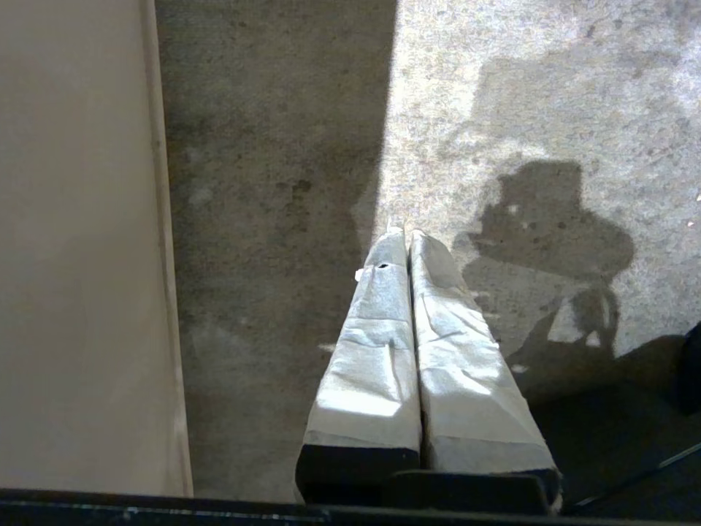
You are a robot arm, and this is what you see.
est. distance the surface at (207,73) to the surface at (196,82) = 13 millimeters
the surface at (326,299) distance to camera = 475 millimeters
the surface at (242,289) distance from viewpoint = 477 millimeters
dist the surface at (566,263) to the surface at (242,289) = 315 millimeters
the surface at (196,82) camera depth = 405 millimeters
